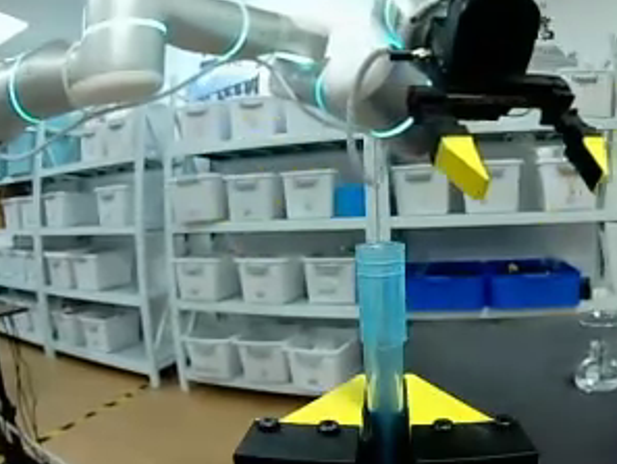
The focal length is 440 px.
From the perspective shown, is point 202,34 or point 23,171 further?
point 23,171

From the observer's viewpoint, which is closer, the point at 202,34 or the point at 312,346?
the point at 202,34

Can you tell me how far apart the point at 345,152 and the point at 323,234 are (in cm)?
48.2

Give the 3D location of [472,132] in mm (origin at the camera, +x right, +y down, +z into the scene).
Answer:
(728, -452, 1838)

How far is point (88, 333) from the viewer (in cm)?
278.2

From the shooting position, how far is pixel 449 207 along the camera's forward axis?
1975 mm

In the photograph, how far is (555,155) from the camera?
1667 mm

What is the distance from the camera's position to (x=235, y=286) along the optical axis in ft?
8.032

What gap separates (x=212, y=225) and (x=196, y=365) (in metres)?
0.793

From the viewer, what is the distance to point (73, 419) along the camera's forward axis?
1945 millimetres

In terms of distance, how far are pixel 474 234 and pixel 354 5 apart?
63.62 inches

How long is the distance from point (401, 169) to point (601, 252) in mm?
1236

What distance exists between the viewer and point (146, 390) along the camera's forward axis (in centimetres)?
241.2

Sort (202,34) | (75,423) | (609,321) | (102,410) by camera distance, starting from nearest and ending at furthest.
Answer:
(609,321)
(202,34)
(75,423)
(102,410)

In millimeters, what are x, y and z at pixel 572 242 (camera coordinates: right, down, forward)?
(1449, 65, 2115)

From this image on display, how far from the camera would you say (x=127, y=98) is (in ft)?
1.753

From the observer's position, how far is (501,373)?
19.71 inches

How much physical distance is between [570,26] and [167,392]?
3.234m

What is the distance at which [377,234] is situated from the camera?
1.981 meters

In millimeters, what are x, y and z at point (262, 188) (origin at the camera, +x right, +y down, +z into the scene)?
(-234, -219, 2216)

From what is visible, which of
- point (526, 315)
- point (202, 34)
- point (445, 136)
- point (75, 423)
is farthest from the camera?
point (75, 423)

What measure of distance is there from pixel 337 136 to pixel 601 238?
1526 mm

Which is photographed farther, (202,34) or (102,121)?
(102,121)
